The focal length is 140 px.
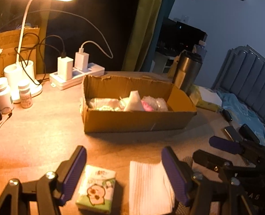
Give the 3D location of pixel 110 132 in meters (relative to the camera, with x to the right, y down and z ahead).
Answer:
(-0.045, 0.052, 0.275)

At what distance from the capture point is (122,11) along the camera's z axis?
2.561ft

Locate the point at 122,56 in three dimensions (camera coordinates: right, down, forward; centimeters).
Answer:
(-7.3, -41.2, 106.2)

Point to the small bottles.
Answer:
[26,95]

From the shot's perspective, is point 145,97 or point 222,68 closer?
point 145,97

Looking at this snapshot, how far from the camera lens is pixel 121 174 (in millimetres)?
207

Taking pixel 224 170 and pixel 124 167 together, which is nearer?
pixel 224 170

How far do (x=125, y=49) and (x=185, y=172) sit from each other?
108.1 centimetres

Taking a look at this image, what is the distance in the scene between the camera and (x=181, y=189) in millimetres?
70

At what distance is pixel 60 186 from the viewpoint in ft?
0.204

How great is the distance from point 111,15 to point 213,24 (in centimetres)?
168.6

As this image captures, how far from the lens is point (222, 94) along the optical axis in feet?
5.301

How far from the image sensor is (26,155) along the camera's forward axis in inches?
6.70

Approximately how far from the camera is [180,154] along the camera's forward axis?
0.908 ft

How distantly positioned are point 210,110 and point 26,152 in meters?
0.596

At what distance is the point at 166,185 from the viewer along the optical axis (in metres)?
0.194

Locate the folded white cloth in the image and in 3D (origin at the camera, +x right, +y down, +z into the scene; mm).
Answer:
(148, 191), at (29, 135, 192)

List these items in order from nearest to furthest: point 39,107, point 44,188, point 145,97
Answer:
point 44,188 → point 39,107 → point 145,97

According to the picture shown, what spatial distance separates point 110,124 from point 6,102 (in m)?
0.243
